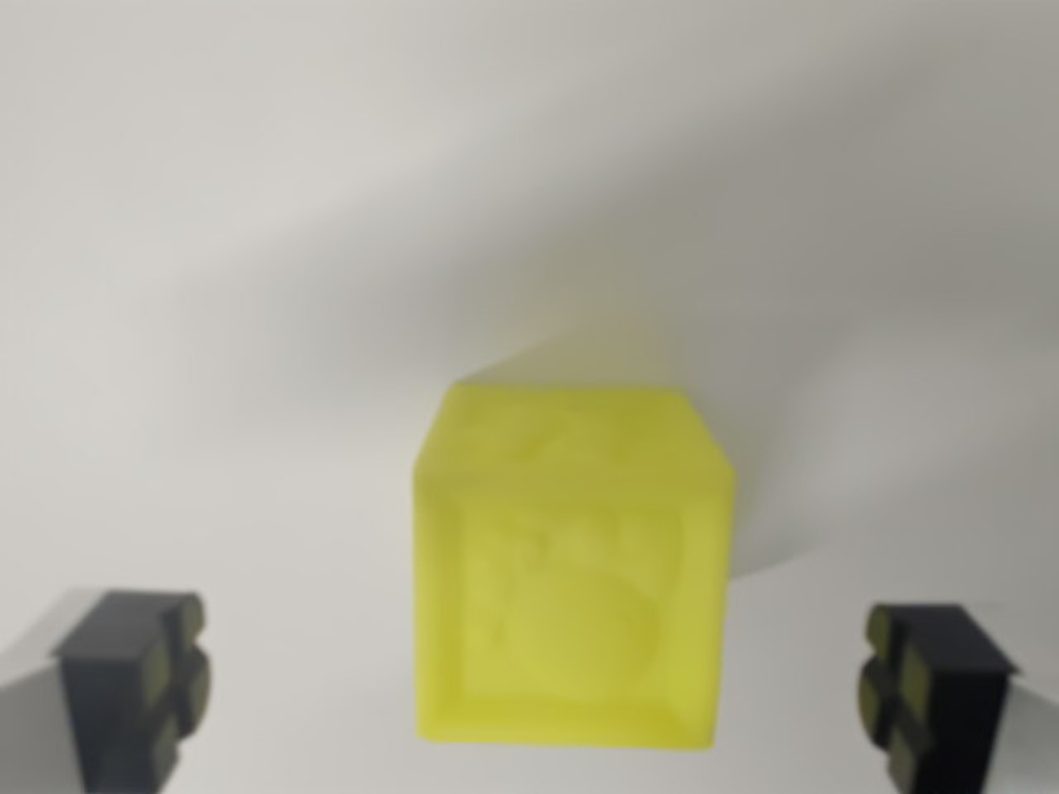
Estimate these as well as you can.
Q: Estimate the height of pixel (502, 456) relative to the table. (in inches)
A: 1.7 inches
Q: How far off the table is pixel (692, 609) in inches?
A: 2.1 inches
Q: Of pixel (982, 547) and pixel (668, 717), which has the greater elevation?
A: pixel (668, 717)
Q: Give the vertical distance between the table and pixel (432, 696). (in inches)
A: 2.1 inches
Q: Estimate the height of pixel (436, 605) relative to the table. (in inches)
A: 2.1 inches
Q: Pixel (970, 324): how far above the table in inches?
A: 0.0 inches
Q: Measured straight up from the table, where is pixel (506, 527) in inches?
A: 2.1 inches
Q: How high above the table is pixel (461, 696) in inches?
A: 2.1 inches
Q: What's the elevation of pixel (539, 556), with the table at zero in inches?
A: 2.1 inches
